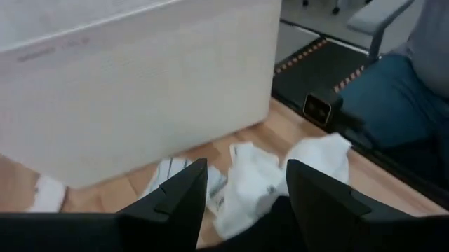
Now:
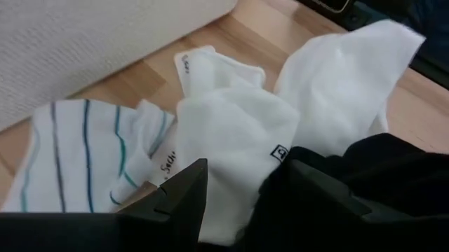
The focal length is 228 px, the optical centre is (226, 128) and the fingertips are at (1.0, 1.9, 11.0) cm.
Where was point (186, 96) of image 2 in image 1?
[233, 167]
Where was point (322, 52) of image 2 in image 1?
[305, 148]
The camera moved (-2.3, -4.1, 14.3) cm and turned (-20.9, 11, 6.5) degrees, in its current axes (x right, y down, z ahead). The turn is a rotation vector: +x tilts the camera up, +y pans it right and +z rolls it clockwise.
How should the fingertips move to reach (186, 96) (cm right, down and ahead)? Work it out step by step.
In image 1: (233, 167)
Lens distortion: small, but the parallax is too slight for a reliable depth
Estimated depth ~ 17.8 cm
Right of the camera = (x - centre x) * depth / focal length = (186 - 226) * 17.8 / 228 = -3.1 cm
Down from the camera = (y - centre y) * depth / focal length = (96 - 128) * 17.8 / 228 = -2.5 cm
From the fingertips = (right, down, depth) - fingertips = (-3.1, -2.5, 17.8) - (1.0, 1.9, 11.0) = (-4.1, -4.4, 6.8) cm
Would closing now pinch that exact spot? no
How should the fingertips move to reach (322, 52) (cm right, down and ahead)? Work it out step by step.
In image 1: (305, 148)
Lens distortion: small
With the camera's turn undone = (305, 148) rotated by (20.9, -11, -6.5) degrees = (257, 57)
Shift in x = 257 - 322 = -65 px
Pixels from centre = 257 - 226 = 31 px
Depth = (focal length * move right - pixels from centre * move ahead) / shift = (228 * (-2.3) - 31 * 14.3) / (-65) = (-524.4 - 443.3) / (-65) = -967.7 / (-65) = 14.9 cm
Right of the camera = (x - centre x) * depth / focal length = (322 - 226) * 14.9 / 228 = 6.3 cm
Down from the camera = (y - centre y) * depth / focal length = (52 - 128) * 14.9 / 228 = -5.0 cm
From the fingertips = (right, down, depth) - fingertips = (6.3, -5.0, 14.9) - (1.0, 1.9, 11.0) = (5.3, -6.9, 3.9) cm
Would closing now pinch that exact spot? no
